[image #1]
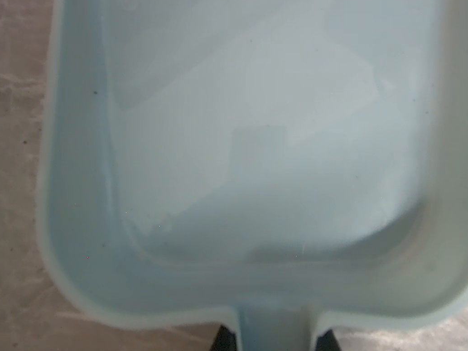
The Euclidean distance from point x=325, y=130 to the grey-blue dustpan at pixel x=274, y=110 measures 0.018 m.
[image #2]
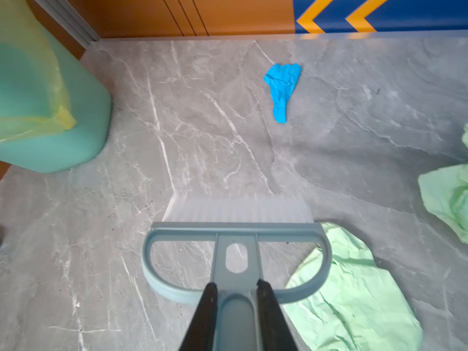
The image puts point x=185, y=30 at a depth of 0.518 m.
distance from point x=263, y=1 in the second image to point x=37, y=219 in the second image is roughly 0.581 m
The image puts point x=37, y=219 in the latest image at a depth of 0.443 m.
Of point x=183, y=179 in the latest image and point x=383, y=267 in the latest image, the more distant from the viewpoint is point x=183, y=179 in the latest image.
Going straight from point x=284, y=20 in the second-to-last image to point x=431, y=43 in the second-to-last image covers 0.051 m.
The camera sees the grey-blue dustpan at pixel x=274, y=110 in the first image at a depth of 0.102 m.
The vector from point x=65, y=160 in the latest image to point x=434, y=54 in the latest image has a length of 0.631 m.
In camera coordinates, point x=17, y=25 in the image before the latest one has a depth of 0.122 m.
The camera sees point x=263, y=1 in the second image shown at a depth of 0.389 m.
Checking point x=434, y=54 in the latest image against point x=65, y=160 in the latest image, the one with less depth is point x=434, y=54 in the latest image.
